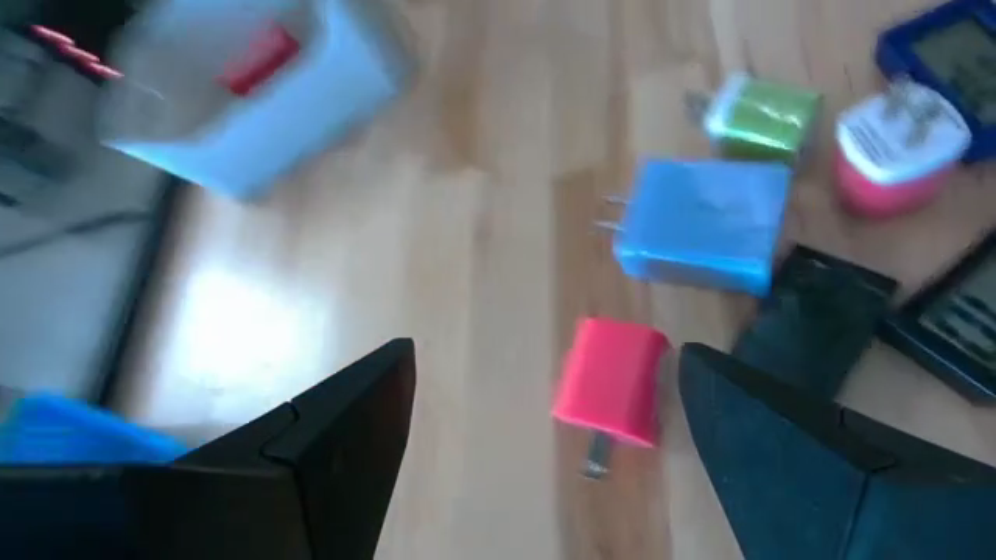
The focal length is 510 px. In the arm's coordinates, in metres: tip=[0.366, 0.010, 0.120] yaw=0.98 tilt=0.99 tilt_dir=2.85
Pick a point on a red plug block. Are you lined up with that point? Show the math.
Red plug block: pixel (615, 378)
Going straight down, the gripper lands at: (642, 472)
Gap right in the picture ≈ 0.002 m
Gap up in the picture ≈ 0.023 m
Picture right, in the arm's axes = (cos(yaw), sin(yaw)) = (cos(0.98), sin(0.98)) = (0.557, 0.830)
Picture up, in the arm's axes = (-sin(yaw), cos(yaw)) = (-0.830, 0.557)
Move = gap right · picture right + gap up · picture up = 0.002 · (0.557, 0.830) + 0.023 · (-0.830, 0.557) = (-0.018, 0.014) m
New position = tip + move = (0.366, 0.010) + (-0.018, 0.014) = (0.348, 0.024) m
Distance to move = √((-0.018)² + 0.014²) = 0.023 m
Lined up (within 0.02 m)? 0.023 ≥ 0.02, so no
